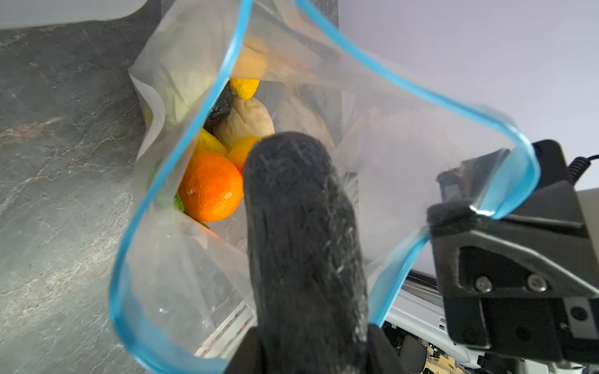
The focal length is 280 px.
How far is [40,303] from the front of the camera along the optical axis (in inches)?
9.06

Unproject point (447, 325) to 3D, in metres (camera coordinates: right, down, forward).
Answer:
(0.081, 0.071, 0.150)

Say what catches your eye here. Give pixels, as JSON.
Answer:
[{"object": "light-blue zipper", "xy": [378, 65]}]

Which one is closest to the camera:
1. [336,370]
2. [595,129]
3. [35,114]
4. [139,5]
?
[336,370]

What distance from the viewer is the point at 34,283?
0.225 m

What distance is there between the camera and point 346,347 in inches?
2.78

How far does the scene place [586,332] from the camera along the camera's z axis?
4.88 inches

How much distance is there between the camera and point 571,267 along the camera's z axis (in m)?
0.106

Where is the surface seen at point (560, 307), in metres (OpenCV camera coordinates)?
(0.126, 0.054, 0.131)

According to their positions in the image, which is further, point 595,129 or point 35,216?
point 595,129

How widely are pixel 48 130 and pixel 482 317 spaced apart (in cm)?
31.3

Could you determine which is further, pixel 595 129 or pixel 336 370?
pixel 595 129

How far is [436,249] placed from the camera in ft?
0.351

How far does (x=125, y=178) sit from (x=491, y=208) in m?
0.290

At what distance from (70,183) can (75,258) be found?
0.062 metres

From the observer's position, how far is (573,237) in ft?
0.367

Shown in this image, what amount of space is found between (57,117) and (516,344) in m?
0.332

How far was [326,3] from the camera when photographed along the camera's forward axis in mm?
514
